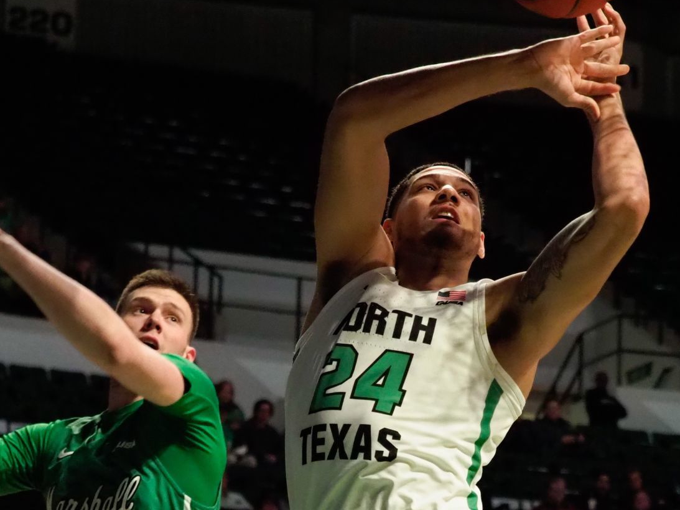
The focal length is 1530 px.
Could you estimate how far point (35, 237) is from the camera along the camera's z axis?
16.2 meters

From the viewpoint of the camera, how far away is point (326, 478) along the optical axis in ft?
10.6

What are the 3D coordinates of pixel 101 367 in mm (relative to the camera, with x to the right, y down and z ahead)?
(-491, 231, 3157)

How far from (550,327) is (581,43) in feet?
2.06

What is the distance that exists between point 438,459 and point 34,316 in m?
11.7

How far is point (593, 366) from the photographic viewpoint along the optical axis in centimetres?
1751

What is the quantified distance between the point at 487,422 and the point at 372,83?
31.5 inches

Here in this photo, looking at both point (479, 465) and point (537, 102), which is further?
point (537, 102)

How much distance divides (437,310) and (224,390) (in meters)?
9.44

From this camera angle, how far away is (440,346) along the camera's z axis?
3.29 m

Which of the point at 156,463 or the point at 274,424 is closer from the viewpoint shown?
the point at 156,463

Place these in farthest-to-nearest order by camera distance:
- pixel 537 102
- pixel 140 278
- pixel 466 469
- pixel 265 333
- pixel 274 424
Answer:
pixel 537 102 → pixel 265 333 → pixel 274 424 → pixel 140 278 → pixel 466 469

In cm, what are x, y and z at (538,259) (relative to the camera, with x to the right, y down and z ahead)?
(44, 1, 337)

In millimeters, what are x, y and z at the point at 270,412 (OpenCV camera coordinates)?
(-551, 1259, 12280)

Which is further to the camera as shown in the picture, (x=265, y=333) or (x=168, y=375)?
(x=265, y=333)

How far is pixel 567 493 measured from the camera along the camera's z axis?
12280 mm

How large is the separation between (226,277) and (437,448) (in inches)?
547

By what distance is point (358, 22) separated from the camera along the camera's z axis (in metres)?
21.5

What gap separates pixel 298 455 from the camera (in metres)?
3.30

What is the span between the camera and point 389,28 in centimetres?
2167

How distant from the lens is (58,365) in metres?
14.3

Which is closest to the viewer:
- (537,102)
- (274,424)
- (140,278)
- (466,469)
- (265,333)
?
(466,469)

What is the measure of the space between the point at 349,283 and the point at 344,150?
0.30m
